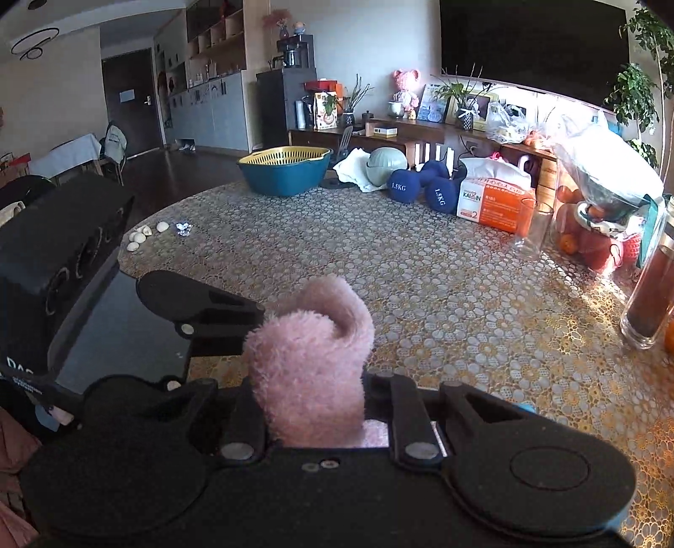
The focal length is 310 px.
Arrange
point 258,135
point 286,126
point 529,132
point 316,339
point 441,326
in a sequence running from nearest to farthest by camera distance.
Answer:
point 316,339 → point 441,326 → point 529,132 → point 286,126 → point 258,135

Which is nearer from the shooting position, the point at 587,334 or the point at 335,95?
the point at 587,334

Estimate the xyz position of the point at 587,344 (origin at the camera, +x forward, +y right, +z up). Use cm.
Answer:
(25.3, 27.7, -6.1)

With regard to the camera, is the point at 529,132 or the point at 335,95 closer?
the point at 529,132

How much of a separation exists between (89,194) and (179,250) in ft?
1.220

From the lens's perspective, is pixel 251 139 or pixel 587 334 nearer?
pixel 587 334

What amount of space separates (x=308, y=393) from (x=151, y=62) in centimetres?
592.4

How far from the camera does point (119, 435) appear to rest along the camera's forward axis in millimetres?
52

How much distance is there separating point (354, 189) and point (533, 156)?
4.158 feet

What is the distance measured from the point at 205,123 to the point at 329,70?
77.71 inches

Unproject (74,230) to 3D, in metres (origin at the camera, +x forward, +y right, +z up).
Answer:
(0.086, -0.095, 0.021)

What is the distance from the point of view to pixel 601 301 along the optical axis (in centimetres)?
30.7

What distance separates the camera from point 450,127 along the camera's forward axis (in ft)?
5.343

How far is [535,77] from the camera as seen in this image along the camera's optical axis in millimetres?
1131

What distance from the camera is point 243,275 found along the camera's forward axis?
38.1 centimetres

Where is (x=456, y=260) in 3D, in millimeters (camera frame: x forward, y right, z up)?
(392, 164, 36)

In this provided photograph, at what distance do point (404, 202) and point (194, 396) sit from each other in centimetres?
53.8

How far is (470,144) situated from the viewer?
62.08 inches

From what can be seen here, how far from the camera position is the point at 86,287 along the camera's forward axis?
0.107 m

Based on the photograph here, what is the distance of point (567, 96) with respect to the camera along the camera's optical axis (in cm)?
105.5

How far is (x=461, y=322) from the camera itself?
29.7cm

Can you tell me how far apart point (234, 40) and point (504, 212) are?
338.2 cm

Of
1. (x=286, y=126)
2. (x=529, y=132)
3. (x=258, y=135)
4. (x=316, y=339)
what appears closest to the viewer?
(x=316, y=339)
